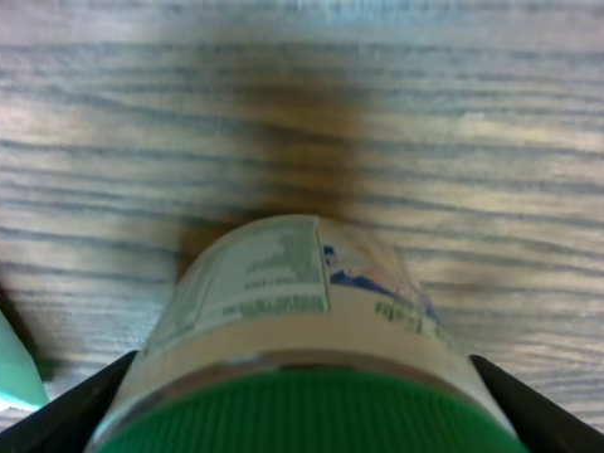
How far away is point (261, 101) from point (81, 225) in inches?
2.15

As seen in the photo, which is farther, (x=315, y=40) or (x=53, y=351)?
(x=53, y=351)

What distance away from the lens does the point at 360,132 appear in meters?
0.097

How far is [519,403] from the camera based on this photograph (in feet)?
0.224

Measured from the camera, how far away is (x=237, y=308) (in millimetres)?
70

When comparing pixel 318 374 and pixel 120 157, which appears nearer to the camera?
pixel 318 374

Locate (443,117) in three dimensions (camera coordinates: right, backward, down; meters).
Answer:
(0.034, -0.096, -0.026)

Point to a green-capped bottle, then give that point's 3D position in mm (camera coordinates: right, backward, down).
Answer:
(287, 296), at (-2, -71, 12)

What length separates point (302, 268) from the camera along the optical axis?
0.257 ft

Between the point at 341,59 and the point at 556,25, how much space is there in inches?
1.95

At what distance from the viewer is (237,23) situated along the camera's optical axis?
88 millimetres

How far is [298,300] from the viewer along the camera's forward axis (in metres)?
0.070

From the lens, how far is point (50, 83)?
0.299ft

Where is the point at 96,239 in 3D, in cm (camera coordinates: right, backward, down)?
(-5.2, -10.3, 0.3)

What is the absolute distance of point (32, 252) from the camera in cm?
10.4

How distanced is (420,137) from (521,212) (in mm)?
34

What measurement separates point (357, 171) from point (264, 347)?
0.054m

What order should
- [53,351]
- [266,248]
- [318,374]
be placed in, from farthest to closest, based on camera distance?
[53,351] > [266,248] > [318,374]
